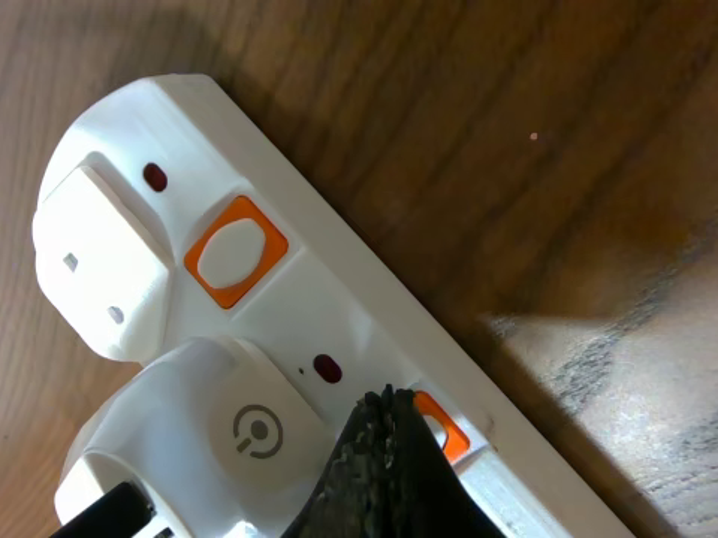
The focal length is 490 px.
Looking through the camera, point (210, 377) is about 8.5 centimetres away.
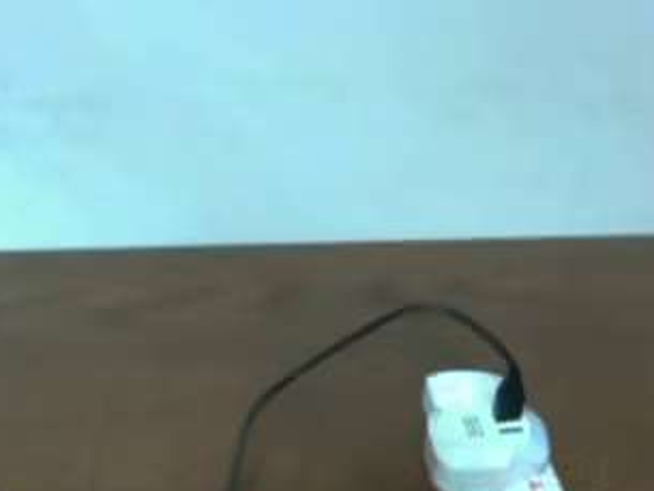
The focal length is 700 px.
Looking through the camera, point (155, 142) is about 60.2 centimetres away.
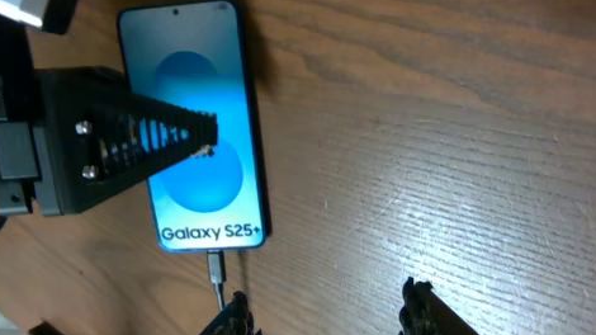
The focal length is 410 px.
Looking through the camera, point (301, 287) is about 27.6 centimetres away.
